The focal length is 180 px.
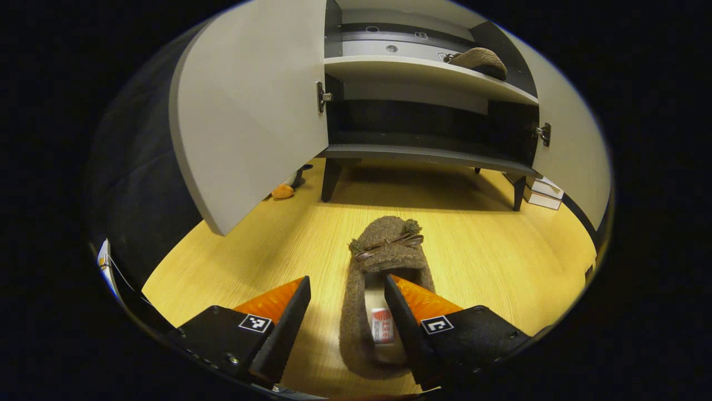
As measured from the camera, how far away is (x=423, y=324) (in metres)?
0.065

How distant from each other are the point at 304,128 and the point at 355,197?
220 millimetres

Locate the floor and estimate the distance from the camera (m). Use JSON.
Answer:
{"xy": [250, 250], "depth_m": 0.254}

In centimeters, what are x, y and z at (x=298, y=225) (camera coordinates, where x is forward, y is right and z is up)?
(31.2, -10.4, -4.6)

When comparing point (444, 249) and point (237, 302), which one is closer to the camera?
point (237, 302)

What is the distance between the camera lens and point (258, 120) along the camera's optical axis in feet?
0.405

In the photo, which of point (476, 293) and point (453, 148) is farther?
point (453, 148)

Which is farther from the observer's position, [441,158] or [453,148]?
[453,148]

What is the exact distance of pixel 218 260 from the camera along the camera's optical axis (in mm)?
227

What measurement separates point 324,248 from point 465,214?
0.920 feet

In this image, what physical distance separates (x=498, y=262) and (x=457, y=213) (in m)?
0.146

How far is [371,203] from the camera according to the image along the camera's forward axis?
36.7 cm

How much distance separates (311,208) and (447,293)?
0.303 meters

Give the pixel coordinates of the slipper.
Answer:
[379,278]

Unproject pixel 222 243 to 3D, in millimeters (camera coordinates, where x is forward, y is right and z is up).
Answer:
(267, -257, -88)

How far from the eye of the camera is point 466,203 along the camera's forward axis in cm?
34.4

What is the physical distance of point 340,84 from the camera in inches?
14.94

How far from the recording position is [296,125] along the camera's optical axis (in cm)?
18.6

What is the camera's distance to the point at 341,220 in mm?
324
